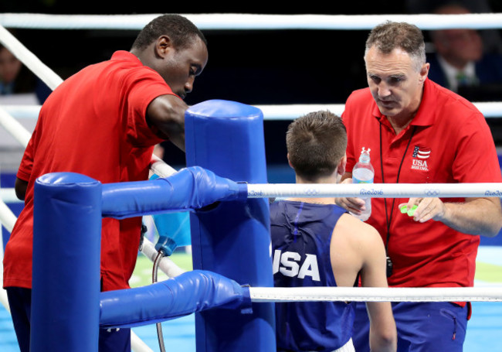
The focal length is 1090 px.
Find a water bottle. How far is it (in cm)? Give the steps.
Location: (364, 177)
Edge pixels: (363, 147), (364, 220)
Apparent size = √((364 − 363)² + (220 − 147)²) = 73 px
Real size ≈ 24.3 cm
Depth = focal length × real size ÷ apparent size = 1090 × 24.3 ÷ 73 = 362.8 cm
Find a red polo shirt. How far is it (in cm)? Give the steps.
Location: (94, 151)
Edge pixels: (29, 285), (124, 51)
Apparent size = √((124 − 29)² + (285 − 51)²) = 253 px
Real size ≈ 70.9 cm
Depth = focal length × real size ÷ apparent size = 1090 × 70.9 ÷ 253 = 305.5 cm
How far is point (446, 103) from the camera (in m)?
3.632
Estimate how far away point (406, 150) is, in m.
3.648
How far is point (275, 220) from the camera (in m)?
3.154
